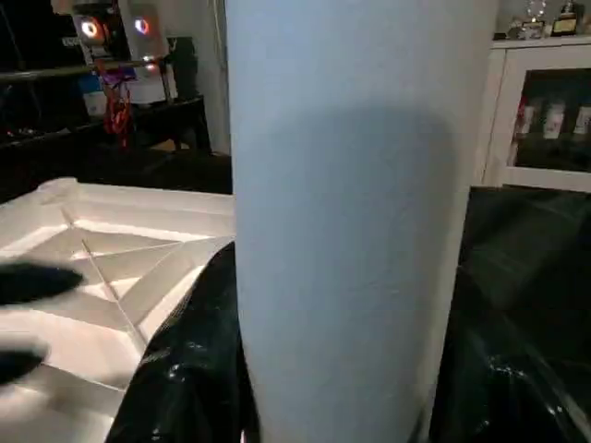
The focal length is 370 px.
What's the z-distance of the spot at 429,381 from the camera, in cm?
6.7
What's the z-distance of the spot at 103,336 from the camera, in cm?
31.1
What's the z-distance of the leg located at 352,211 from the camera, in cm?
5.2
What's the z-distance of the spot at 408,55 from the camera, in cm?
4.6
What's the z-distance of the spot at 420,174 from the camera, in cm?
5.2
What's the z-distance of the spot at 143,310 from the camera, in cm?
34.1
